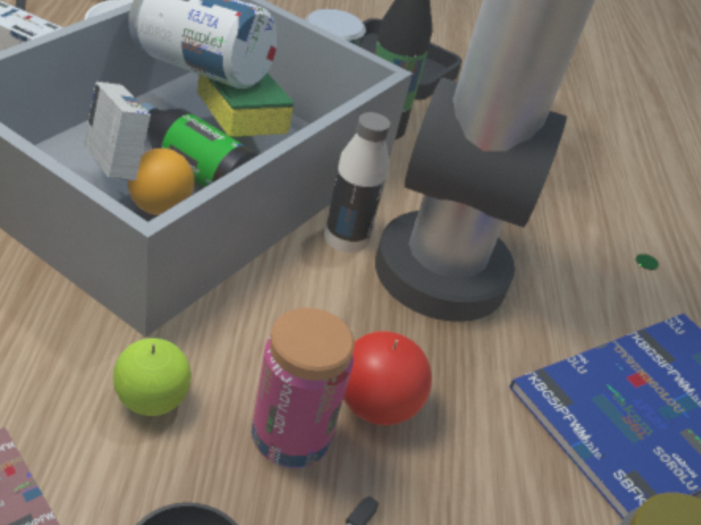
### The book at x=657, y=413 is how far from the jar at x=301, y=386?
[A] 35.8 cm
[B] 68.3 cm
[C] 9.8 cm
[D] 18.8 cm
A

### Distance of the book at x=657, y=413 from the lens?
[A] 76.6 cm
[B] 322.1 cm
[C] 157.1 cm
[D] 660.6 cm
A

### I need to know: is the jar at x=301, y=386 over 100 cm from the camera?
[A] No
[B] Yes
A

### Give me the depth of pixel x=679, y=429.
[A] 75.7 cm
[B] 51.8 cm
A

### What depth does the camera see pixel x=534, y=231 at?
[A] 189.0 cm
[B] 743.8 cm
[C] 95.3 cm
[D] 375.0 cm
C

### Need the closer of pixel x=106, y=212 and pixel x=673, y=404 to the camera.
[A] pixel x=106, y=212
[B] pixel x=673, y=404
A

